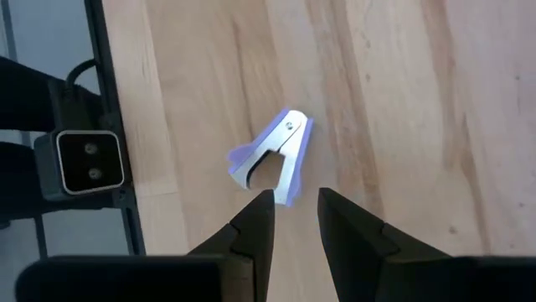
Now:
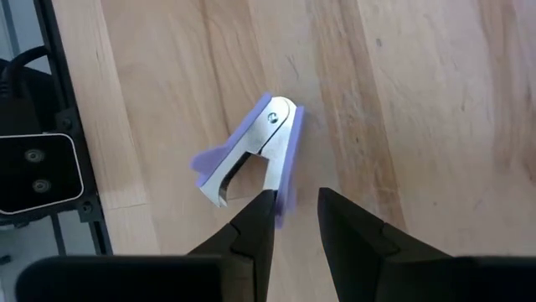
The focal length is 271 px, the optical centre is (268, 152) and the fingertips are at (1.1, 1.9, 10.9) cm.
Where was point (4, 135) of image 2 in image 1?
[68, 131]
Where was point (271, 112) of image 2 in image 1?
[288, 122]
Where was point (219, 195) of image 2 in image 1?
[246, 181]
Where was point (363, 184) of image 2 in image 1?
[354, 178]
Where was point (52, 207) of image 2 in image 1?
[99, 192]
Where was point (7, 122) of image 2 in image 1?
[69, 120]
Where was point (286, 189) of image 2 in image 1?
[296, 181]
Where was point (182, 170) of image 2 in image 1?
[213, 165]
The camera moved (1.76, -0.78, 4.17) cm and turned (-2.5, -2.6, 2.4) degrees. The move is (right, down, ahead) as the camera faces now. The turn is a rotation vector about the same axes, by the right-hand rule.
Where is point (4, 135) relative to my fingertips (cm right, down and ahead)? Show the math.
Match in image 1: (68, 131)
Lens distortion: small
Corrected for the turn = (68, 131) rotated by (2.5, 2.6, -2.4) degrees = (85, 128)
Disparity in x = 85 − 4 = 81 px
Pixels from centre = 85 − 268 = -183 px
Depth = (focal length × move right − pixels from centre × move ahead) / disparity = (271 × 1.76 − (-183) × 4.17) / 81 = (476.96 − (-763.11)) / 81 = 1240.07 / 81 = 15.3 cm
Right of the camera ≈ -15.1 cm
Down from the camera ≈ -0.9 cm
From the fingertips = (right, down, depth) − fingertips = (-15.1, -0.9, 15.3) − (1.1, 1.9, 10.9) = (-16.2, -2.8, 4.4) cm
Would the fingertips close on that exact spot? no
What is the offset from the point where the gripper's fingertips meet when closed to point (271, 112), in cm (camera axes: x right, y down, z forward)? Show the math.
Match in image 1: (288, 122)
Lens distortion: small
Corrected for the turn = (288, 122) rotated by (2.5, 2.6, -2.4) degrees = (299, 109)
Disparity in x = 299 − 271 = 28 px
Pixels from centre = 299 − 268 = 31 px
Depth = (focal length × move right − pixels from centre × move ahead) / disparity = (271 × 1.76 − 31 × 4.17) / 28 = (476.96 − 129.27) / 28 = 347.69 / 28 = 12.4 cm
Right of the camera = (x − centre x) × depth / focal length = (271 − 268) × 12.4 / 271 = 0.1 cm
Down from the camera = (y − centre y) × depth / focal length = (112 − 152) × 12.4 / 271 = -1.8 cm
From the fingertips = (right, down, depth) − fingertips = (0.1, -1.8, 12.4) − (1.1, 1.9, 10.9) = (-1.0, -3.7, 1.5) cm
Would the fingertips close on that exact spot? no
